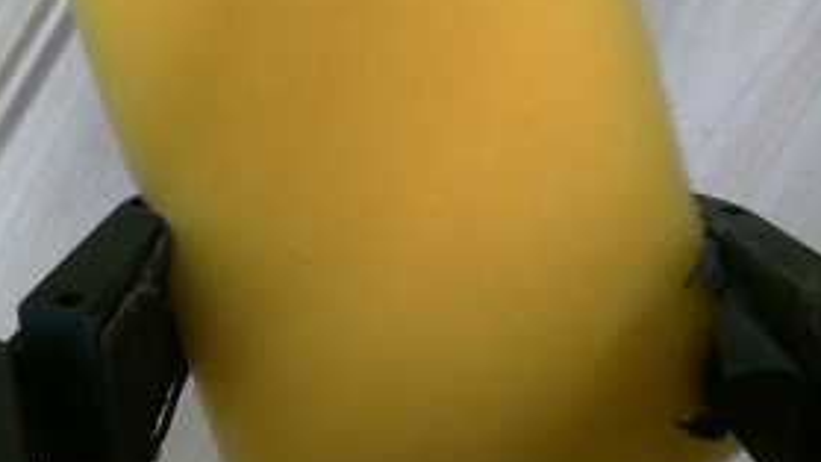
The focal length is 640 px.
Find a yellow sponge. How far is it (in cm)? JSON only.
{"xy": [360, 22], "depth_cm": 7.9}
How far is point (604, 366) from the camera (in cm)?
8.1
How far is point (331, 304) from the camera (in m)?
0.08
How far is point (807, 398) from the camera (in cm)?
6.8
